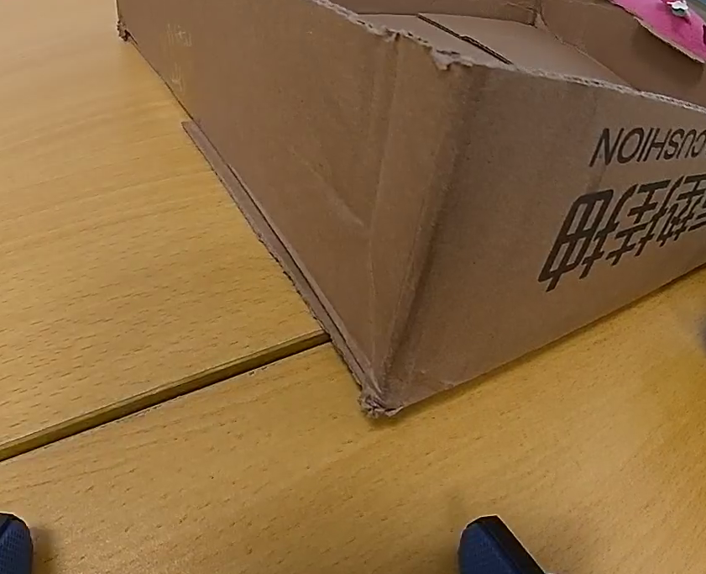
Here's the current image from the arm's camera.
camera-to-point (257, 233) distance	7.2 in
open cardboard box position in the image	(462, 193)
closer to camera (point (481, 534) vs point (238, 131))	point (481, 534)
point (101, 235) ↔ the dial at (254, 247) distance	no dial visible
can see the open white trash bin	no
